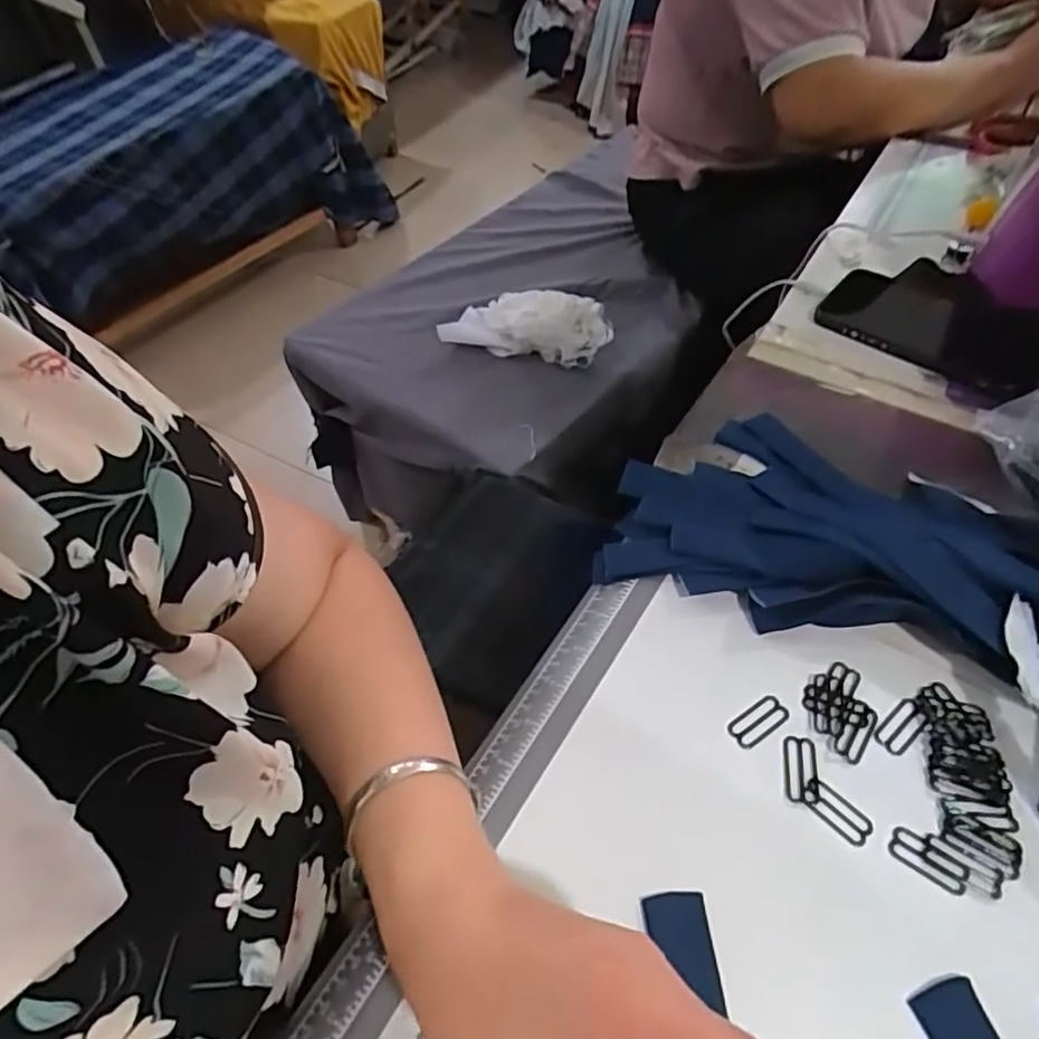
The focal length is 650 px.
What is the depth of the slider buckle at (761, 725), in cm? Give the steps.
Opposite edges: (733, 740), (781, 703)
Physical size ≈ 3.1 cm
Apparent size = √((781 − 733)² + (740 − 703)²) = 61 px
Distance = focal length × physical size / apparent size = 650 × 3.1 / 61 = 33.0 cm
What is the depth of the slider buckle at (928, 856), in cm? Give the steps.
Opposite edges: (892, 833), (968, 881)
Physical size ≈ 4.1 cm
Apparent size = √((968 − 892)² + (881 − 833)²) = 90 px
Distance = focal length × physical size / apparent size = 650 × 4.1 / 90 = 29.6 cm
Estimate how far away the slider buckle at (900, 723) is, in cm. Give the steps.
Opposite edges: (915, 699), (878, 744)
Physical size ≈ 3.0 cm
Apparent size = √((915 − 878)² + (744 − 699)²) = 58 px
Distance = focal length × physical size / apparent size = 650 × 3.0 / 58 = 33.6 cm
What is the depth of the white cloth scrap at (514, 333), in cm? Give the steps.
Opposite edges: (439, 325), (599, 351)
Physical size ≈ 24.7 cm
Apparent size = √((599 − 439)² + (351 − 325)²) = 162 px
Distance = focal length × physical size / apparent size = 650 × 24.7 / 162 = 99.1 cm
